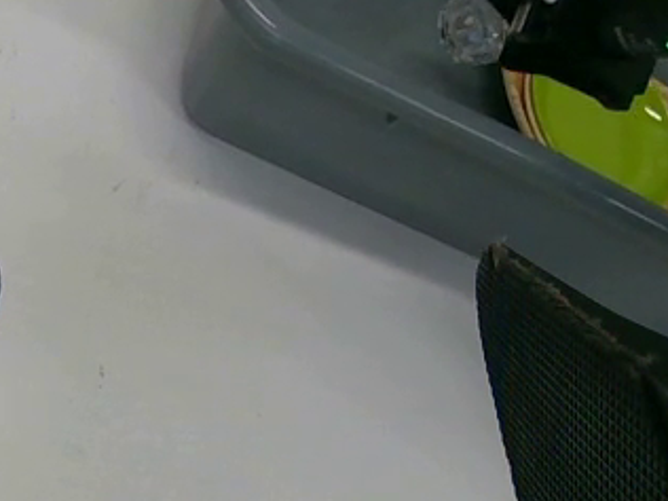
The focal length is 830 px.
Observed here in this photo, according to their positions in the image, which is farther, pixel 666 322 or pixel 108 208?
pixel 666 322

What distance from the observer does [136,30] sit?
1.590ft

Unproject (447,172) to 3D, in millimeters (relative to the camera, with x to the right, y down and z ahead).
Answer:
(61, -43, 456)

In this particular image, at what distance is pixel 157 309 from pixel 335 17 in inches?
9.94

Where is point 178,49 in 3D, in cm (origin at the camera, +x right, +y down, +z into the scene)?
(-9.6, -12.3, 49.7)

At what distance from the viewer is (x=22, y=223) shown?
415mm

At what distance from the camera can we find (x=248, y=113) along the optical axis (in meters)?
0.447

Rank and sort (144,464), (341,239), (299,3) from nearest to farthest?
(144,464), (341,239), (299,3)

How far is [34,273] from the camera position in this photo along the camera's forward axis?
1.347ft

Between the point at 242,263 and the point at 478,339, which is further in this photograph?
the point at 478,339

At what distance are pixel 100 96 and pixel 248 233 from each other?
11.6 cm

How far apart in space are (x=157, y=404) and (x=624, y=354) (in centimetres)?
35.6

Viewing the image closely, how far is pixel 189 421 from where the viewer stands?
1.413 feet

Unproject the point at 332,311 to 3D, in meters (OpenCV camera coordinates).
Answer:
(-0.001, 0.035, 0.497)

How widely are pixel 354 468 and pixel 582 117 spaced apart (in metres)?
0.329

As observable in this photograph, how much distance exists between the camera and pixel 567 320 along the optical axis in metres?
0.109

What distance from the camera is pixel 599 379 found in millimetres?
97

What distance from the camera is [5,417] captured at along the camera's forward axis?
38.4 centimetres

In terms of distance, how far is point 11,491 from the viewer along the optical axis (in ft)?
1.235

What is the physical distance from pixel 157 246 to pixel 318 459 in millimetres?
144

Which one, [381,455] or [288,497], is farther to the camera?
[381,455]

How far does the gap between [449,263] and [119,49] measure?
0.823 ft

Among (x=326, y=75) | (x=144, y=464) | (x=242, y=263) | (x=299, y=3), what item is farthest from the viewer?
(x=299, y=3)
